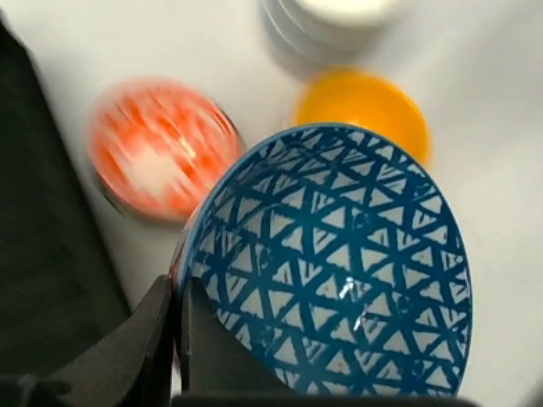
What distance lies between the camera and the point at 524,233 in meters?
0.52

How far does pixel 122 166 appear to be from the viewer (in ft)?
1.35

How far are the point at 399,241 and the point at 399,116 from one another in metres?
0.28

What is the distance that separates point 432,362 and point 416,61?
0.43 metres

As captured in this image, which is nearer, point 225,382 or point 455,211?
point 225,382

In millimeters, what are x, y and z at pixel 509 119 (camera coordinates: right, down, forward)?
(230, -81, 565)

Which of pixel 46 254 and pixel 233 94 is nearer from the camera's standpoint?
pixel 46 254

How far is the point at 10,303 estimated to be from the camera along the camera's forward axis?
0.37 meters

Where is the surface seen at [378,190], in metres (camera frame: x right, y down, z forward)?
(0.039, -0.005, 0.205)

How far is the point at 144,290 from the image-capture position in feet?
1.39

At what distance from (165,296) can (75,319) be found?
0.954 ft

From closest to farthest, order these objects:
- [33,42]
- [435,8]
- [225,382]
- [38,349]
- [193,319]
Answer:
[225,382] → [193,319] → [38,349] → [33,42] → [435,8]

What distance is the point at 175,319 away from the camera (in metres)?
0.12

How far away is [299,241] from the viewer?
0.21m

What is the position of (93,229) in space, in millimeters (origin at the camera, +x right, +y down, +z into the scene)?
(-134, 19, 396)

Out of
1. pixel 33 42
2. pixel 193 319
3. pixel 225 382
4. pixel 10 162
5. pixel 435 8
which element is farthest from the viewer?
pixel 435 8

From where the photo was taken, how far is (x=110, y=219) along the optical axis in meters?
0.44

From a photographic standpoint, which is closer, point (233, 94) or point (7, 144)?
point (7, 144)

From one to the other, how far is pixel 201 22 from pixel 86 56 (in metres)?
0.12

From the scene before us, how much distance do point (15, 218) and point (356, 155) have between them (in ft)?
1.00

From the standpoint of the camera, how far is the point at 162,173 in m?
0.43

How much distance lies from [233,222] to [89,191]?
0.937 feet

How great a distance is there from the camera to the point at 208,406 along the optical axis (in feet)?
0.11
